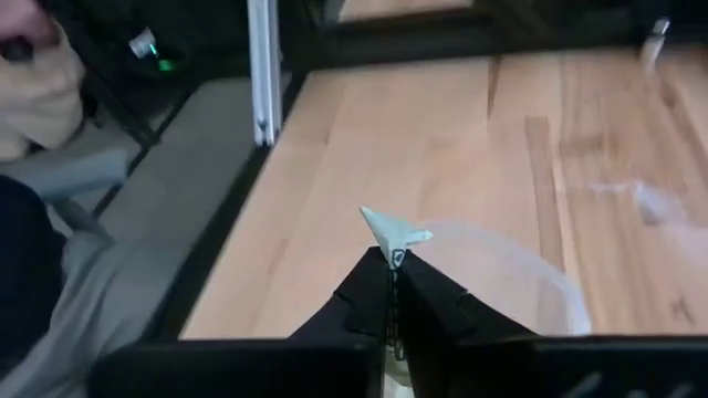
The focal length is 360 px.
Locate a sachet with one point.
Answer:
[394,231]

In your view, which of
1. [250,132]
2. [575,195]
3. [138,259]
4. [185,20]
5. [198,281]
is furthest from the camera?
[138,259]

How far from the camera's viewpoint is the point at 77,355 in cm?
51.1

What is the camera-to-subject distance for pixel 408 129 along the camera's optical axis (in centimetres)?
30.5

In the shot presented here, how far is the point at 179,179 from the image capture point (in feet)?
4.471

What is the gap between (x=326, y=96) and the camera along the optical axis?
36.6 centimetres

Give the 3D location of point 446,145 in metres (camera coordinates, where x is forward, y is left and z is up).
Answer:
(0.284, -0.068, 0.043)

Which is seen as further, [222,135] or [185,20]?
[185,20]

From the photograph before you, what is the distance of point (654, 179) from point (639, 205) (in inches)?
0.93

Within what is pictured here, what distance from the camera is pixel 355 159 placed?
11.75 inches

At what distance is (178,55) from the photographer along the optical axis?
18.48 inches

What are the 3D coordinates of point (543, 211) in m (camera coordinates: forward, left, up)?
(0.227, -0.116, -0.008)

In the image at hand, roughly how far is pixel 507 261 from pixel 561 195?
0.202 ft

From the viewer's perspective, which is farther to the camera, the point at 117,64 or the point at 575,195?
the point at 117,64

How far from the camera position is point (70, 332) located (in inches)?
20.07

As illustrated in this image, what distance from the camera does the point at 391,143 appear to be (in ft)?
0.986

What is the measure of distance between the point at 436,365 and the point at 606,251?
0.607 ft

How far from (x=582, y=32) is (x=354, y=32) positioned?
0.735 feet
